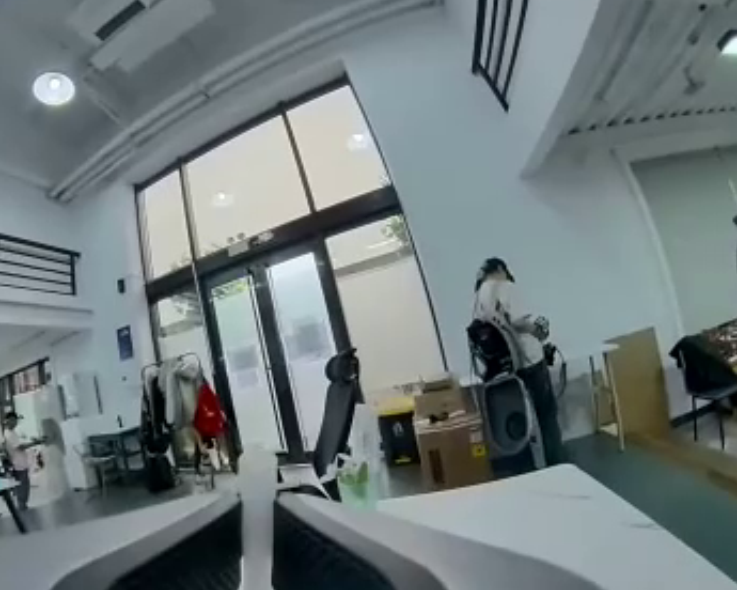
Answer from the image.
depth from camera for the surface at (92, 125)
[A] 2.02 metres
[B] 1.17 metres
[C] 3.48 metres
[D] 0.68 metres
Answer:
[C] 3.48 metres
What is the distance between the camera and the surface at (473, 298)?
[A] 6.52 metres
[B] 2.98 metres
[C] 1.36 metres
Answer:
[B] 2.98 metres
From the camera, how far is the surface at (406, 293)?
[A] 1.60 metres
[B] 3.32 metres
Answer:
[B] 3.32 metres
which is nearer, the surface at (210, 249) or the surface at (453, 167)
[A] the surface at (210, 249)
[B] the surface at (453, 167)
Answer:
[B] the surface at (453, 167)
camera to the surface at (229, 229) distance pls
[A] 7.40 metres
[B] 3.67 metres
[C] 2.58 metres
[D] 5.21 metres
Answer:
[B] 3.67 metres
